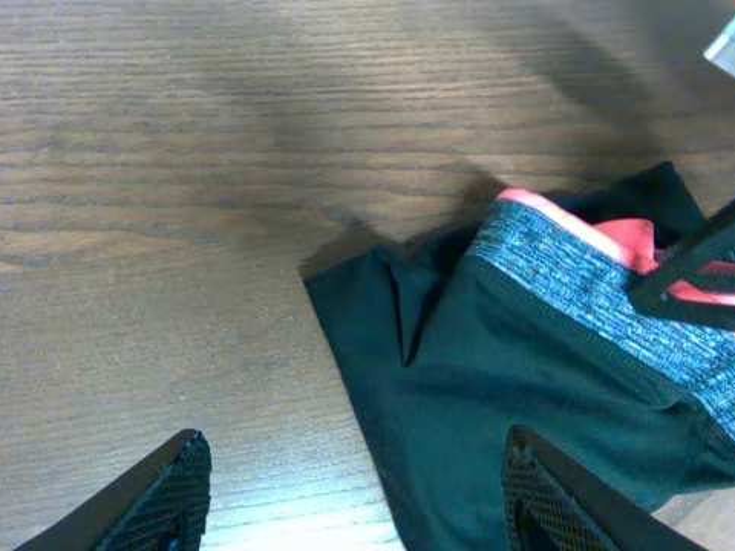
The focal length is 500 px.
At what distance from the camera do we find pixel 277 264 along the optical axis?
0.937 feet

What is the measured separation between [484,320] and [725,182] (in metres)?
0.24

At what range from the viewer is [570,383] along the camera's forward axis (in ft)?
0.85

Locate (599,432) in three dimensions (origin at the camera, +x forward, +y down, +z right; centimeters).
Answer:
(26.4, 8.2, 12.1)

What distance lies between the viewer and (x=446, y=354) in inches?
10.30

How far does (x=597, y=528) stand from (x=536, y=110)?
0.33m

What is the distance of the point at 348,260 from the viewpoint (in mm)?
293

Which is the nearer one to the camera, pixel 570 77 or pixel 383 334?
pixel 383 334

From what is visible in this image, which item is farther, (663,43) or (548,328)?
(663,43)

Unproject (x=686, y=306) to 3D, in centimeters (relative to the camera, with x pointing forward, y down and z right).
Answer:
(22.2, 1.4, 13.9)

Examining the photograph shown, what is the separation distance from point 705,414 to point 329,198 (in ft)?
0.78

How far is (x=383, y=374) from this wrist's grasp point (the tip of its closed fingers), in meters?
0.17

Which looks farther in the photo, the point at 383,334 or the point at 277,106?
the point at 277,106

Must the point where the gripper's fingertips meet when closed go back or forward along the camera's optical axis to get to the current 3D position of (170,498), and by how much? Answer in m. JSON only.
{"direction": "back", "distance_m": 0.020}

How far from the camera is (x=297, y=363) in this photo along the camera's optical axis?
0.28 meters

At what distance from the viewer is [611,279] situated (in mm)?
244

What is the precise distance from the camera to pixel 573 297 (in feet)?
0.80

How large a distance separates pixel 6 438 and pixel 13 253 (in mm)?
96

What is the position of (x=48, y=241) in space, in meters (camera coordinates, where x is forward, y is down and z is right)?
(0.263, -0.019, -0.175)

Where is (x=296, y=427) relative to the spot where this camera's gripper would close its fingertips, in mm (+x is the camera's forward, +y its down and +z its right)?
(172, 48, -34)

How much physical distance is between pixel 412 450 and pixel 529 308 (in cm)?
9.4

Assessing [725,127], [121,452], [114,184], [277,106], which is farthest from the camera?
[725,127]

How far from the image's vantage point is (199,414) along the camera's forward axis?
25.9 cm

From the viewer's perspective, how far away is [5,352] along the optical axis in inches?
9.72

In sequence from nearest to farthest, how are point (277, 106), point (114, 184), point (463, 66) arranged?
point (114, 184), point (277, 106), point (463, 66)

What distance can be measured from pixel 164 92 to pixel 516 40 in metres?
0.24

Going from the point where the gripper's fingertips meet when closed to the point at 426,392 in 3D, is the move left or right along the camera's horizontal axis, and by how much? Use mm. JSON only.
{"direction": "right", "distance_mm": 36}
